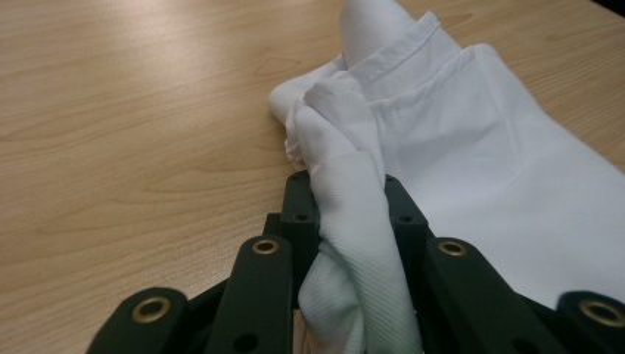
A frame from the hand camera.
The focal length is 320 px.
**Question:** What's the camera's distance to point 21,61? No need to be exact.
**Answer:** roughly 17 centimeters

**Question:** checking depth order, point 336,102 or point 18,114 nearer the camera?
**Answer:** point 336,102

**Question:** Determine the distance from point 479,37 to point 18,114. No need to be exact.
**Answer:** roughly 30 centimeters

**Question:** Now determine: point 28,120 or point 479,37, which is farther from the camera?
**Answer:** point 479,37

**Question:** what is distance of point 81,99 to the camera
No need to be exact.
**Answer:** roughly 16 centimeters

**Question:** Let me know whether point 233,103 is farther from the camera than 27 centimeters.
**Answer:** no

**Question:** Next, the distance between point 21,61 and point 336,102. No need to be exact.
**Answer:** roughly 18 centimeters

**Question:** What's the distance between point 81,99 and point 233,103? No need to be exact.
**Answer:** roughly 8 centimeters

